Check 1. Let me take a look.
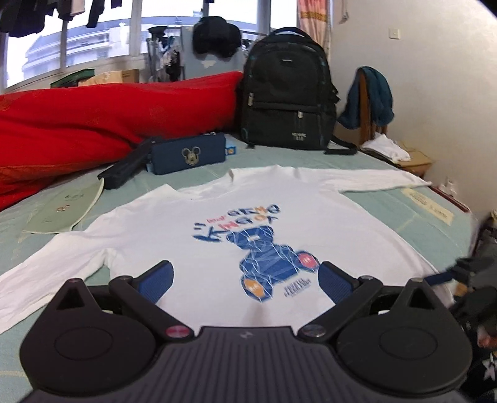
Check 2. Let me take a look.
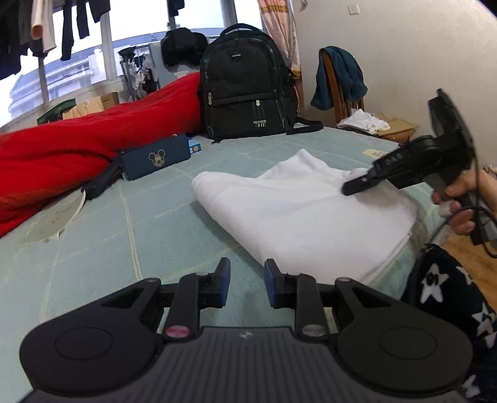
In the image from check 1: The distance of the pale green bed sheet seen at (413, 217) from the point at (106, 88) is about 0.892 m.
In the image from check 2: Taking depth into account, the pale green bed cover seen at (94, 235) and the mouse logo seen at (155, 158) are 0.312 m apart.
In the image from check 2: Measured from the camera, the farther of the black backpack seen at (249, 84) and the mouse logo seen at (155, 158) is the black backpack.
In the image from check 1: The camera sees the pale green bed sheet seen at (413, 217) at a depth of 0.390 m.
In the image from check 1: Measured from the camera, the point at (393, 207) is 0.422 m away.
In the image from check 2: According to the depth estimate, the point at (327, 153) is 0.530 m from the camera.
